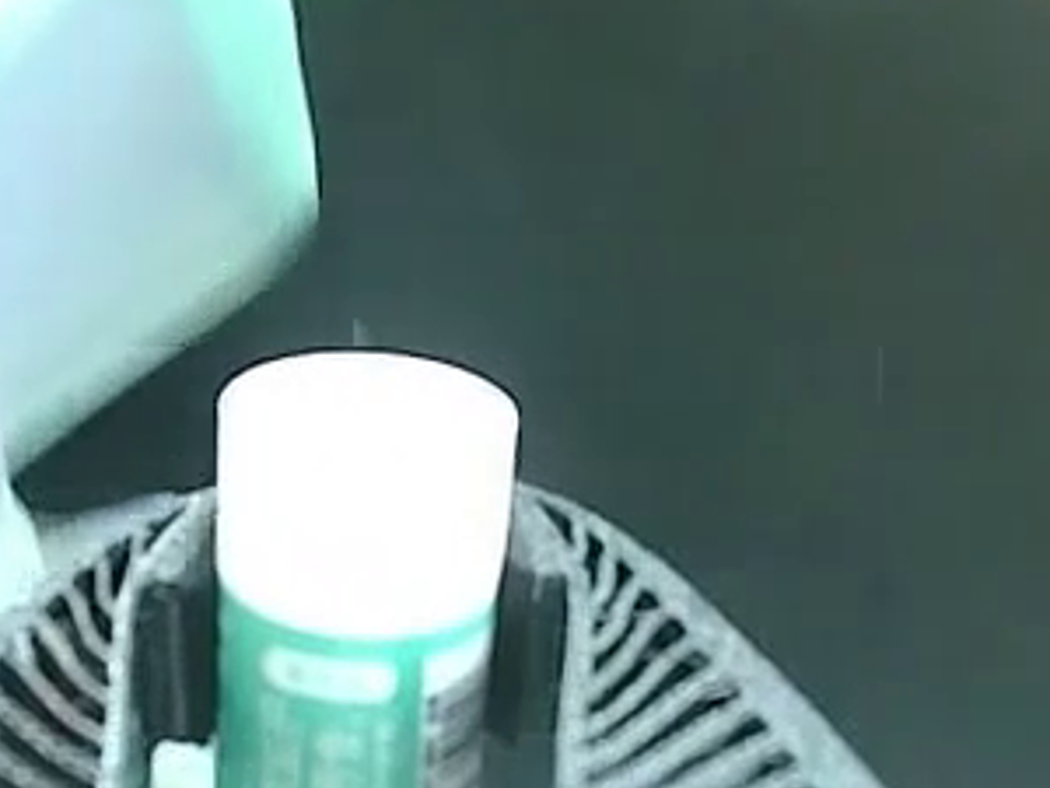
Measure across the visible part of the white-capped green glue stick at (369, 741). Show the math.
Real size ≈ 2.1 cm
Edges: (218, 739), (481, 744)
Size in the image = √((481 - 218)² + (744 - 739)²) = 263 px
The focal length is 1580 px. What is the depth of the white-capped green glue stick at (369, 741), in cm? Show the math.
Depth = focal length · real size / size in the image = 1580 · 2.1 / 263 = 12.6 cm
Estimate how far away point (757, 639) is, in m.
0.337
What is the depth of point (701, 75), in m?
0.433
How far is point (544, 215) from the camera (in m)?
0.408
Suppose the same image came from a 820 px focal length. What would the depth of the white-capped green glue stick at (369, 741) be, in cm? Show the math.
Depth = focal length · real size / size in the image = 820 · 2.1 / 263 = 6.5 cm
